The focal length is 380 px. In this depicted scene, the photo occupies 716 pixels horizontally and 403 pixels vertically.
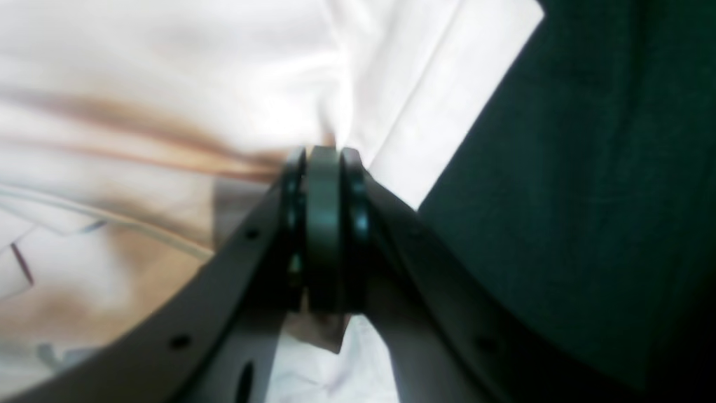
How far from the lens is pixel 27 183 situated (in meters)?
0.12

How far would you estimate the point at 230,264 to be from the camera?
74mm

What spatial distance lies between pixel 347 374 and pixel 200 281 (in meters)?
0.11

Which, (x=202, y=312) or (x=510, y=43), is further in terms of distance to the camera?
(x=510, y=43)

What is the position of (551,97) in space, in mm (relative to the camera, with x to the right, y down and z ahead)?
(75, -41, 156)

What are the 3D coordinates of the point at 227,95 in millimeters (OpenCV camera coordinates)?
(-43, -35, 125)

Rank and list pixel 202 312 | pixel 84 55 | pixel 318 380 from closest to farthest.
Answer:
pixel 202 312
pixel 84 55
pixel 318 380

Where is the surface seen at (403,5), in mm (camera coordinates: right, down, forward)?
(14, -62, 124)

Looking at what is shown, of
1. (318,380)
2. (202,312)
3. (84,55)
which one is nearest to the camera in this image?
(202,312)

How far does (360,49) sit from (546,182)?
97 mm

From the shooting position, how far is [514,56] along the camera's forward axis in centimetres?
14.8

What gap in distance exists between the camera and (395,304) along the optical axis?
7.9cm

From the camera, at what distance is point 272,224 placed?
0.280 feet

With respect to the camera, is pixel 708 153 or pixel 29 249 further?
pixel 708 153

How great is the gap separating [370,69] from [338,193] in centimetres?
5.1

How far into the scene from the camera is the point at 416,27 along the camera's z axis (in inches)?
4.95

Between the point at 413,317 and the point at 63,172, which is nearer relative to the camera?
the point at 413,317

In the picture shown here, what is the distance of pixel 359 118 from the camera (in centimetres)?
12.8

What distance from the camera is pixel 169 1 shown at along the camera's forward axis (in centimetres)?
11.6

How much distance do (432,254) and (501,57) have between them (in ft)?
0.33

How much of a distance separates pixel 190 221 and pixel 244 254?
5.9 cm

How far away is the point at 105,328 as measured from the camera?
13.1 centimetres

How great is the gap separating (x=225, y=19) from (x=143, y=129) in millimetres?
44
